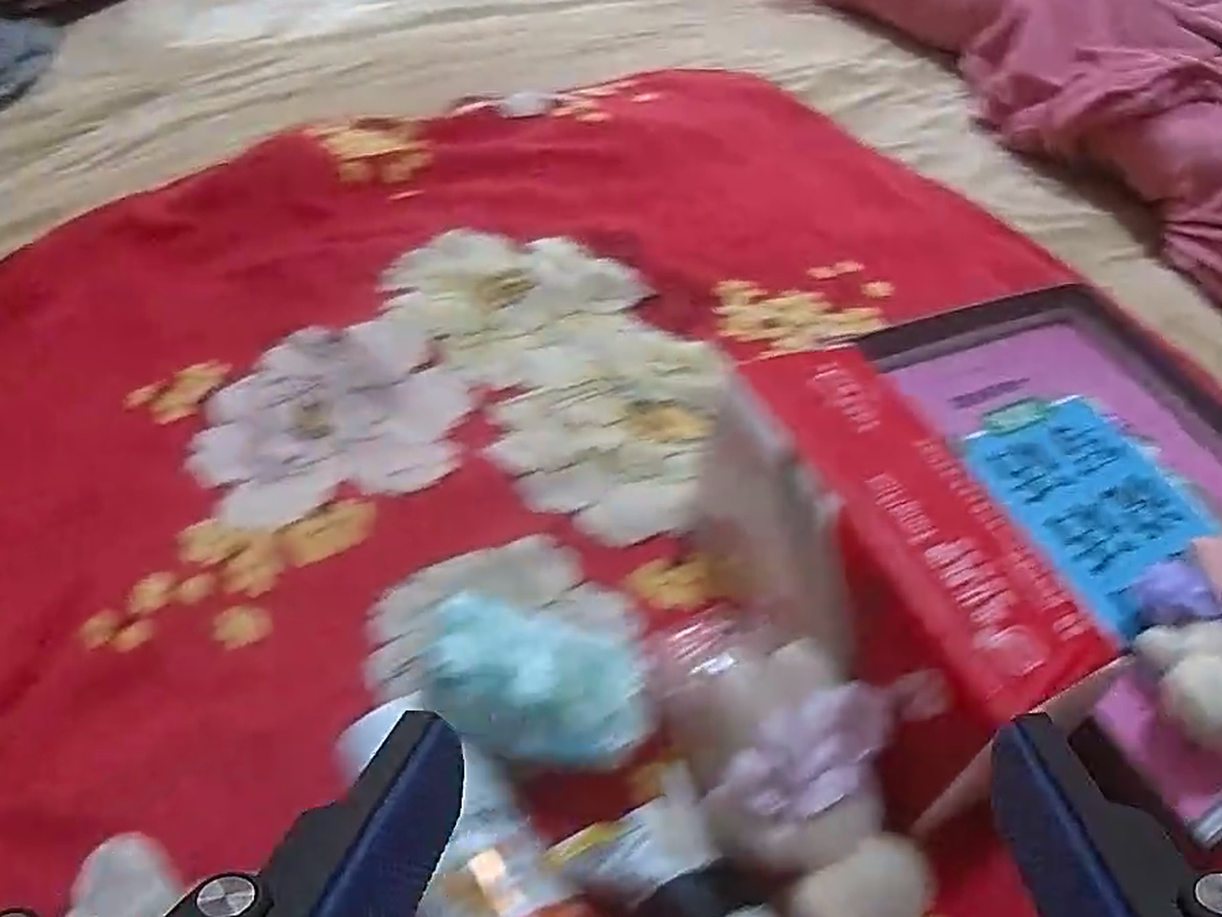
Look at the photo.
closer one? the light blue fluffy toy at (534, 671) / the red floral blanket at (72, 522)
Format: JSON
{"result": "light blue fluffy toy"}

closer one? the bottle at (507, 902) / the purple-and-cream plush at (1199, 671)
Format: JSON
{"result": "bottle"}

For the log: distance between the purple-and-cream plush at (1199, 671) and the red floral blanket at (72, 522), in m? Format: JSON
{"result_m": 0.539}

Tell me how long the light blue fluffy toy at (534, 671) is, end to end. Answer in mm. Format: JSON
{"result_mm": 81}

